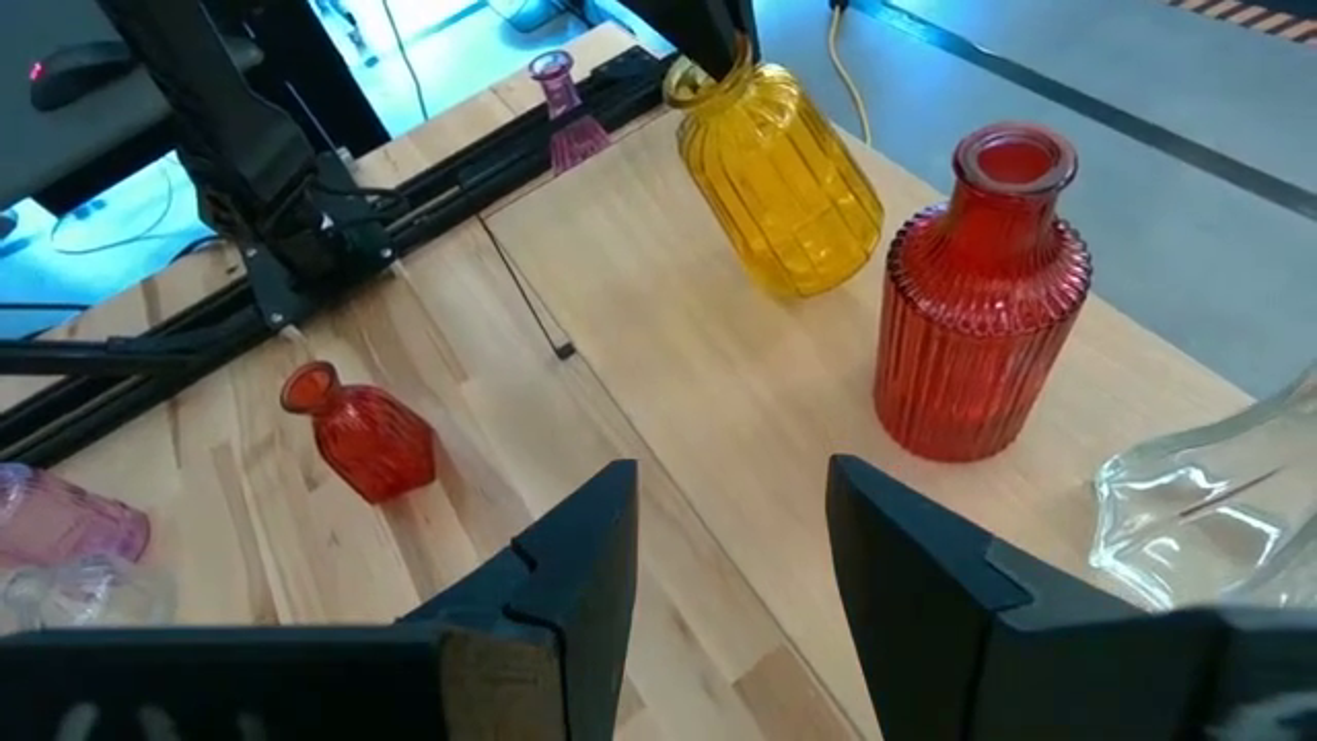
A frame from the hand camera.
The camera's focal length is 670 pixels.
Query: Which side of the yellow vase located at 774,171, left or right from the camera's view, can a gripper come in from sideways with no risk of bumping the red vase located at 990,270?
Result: Left.
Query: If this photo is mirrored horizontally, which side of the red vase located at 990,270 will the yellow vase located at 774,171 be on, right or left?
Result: Right.
